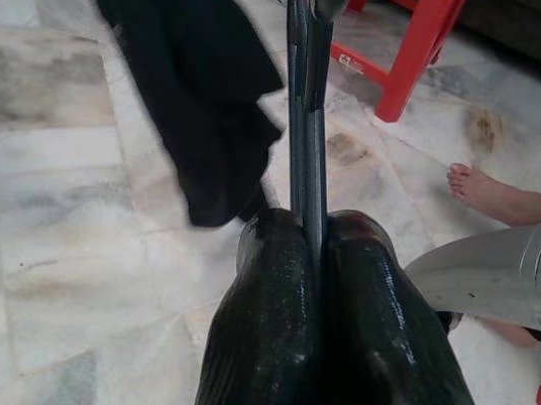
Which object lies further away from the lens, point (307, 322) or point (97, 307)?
point (97, 307)
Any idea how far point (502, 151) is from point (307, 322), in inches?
49.2 inches
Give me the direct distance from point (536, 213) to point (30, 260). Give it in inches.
40.7 inches
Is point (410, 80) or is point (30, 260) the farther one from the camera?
point (410, 80)
